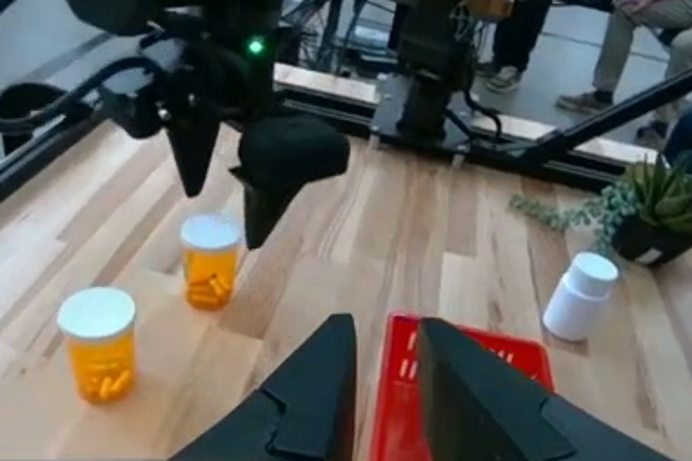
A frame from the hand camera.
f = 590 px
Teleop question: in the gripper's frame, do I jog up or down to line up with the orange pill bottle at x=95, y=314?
down
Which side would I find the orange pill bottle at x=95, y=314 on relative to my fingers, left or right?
left
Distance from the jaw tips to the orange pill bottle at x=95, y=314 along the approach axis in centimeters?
22.5
